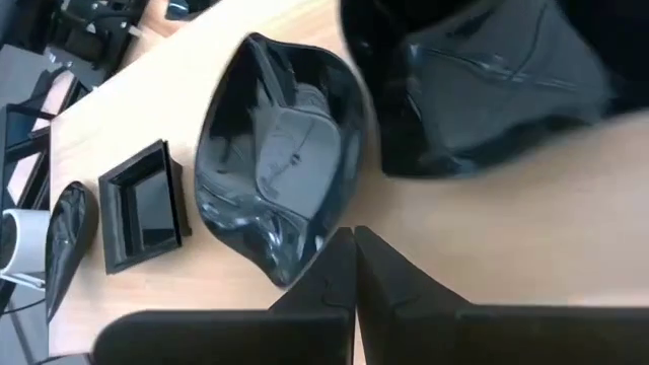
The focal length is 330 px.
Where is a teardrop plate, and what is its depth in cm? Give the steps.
Position in the image: (66, 232)
Opposite edges: (45, 295), (88, 188)
Size in pixels = sqrt((88 - 45)^2 + (295 - 188)^2) = 115 px
Physical size: about 7.5 cm
Distance = focal length * physical size / size in pixels = 330 * 7.5 / 115 = 21.5 cm
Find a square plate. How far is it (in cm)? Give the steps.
Position in the image: (147, 207)
Opposite edges: (135, 155), (147, 259)
Size in pixels = sqrt((147 - 135)^2 + (259 - 155)^2) = 105 px
Physical size: about 6.2 cm
Distance = focal length * physical size / size in pixels = 330 * 6.2 / 105 = 19.5 cm
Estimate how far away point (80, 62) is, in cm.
50.8
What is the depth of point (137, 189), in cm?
19.5
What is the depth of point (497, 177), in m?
0.120
